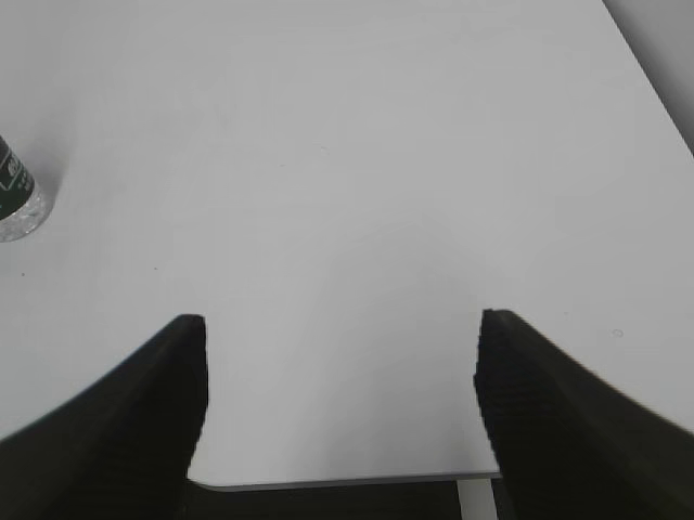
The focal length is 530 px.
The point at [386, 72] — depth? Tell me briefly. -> 0.536 m, roughly.
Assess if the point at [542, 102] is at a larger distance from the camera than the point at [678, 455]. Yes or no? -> Yes
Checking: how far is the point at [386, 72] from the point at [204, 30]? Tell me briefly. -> Looks like 0.211 m.
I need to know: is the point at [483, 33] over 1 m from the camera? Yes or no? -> No
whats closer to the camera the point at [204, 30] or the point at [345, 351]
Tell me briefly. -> It looks like the point at [345, 351] is nearer.
